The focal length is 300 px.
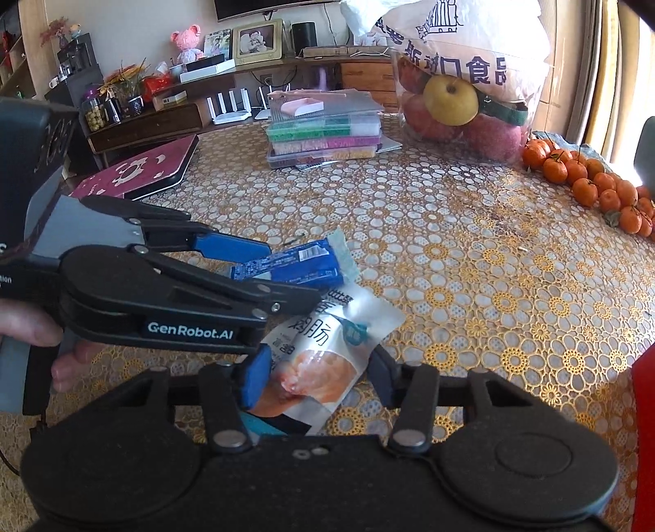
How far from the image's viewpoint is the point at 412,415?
63 mm

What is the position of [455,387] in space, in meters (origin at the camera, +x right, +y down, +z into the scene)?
(0.039, 0.031, 0.079)

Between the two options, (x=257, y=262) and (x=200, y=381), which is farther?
(x=257, y=262)

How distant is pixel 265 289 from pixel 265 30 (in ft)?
6.17

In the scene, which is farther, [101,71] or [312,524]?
[101,71]

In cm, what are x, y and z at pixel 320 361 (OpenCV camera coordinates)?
(0.0, 3.6, 13.3)

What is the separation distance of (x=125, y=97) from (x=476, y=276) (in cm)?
234.7

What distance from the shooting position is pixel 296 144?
0.33 metres

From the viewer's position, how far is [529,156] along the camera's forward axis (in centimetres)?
30.0

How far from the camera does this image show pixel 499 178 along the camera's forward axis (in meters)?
0.30

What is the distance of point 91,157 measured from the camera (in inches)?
72.56

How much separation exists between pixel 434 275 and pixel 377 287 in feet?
0.14

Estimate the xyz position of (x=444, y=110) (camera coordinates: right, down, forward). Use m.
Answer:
(0.142, -0.194, 0.290)

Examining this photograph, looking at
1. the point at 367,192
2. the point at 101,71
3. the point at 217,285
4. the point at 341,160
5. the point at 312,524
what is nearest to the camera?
the point at 312,524

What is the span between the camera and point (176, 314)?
3.89 inches

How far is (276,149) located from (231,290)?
253 millimetres

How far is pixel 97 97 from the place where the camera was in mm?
1506

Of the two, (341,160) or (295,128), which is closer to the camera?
(295,128)

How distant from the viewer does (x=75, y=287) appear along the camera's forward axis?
0.248 feet

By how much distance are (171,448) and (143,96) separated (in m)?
2.25

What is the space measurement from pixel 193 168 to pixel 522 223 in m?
0.41

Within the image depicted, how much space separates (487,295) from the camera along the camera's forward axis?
19.0 cm

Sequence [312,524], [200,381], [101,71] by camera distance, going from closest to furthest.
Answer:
[312,524], [200,381], [101,71]
